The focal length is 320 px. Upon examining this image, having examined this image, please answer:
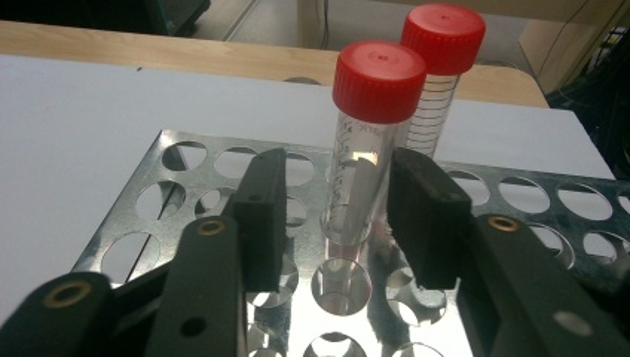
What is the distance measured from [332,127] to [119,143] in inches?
6.40

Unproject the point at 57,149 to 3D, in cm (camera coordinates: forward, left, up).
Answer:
(23.7, 19.0, 2.1)

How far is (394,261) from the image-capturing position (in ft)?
0.316

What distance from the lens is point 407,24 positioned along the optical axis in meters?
0.086

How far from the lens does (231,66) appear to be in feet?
1.156

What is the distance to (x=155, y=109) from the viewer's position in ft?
0.882

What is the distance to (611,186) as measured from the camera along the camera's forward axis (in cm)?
13.3

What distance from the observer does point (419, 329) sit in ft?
0.270

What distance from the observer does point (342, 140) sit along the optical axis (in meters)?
0.088

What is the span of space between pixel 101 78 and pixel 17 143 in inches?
3.56

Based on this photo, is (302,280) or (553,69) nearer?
(302,280)

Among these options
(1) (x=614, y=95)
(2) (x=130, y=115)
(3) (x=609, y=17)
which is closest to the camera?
(2) (x=130, y=115)

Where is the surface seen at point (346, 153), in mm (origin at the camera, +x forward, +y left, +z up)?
(89, -9, 7)

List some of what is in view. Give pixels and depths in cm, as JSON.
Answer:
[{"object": "red-capped tube", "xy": [367, 149], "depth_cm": 8.6}, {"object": "metal rack", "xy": [184, 194], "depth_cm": 12.2}]

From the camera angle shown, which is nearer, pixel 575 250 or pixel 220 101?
pixel 575 250

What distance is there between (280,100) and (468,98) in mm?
189

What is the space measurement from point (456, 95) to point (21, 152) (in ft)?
1.229

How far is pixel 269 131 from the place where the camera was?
25.5cm
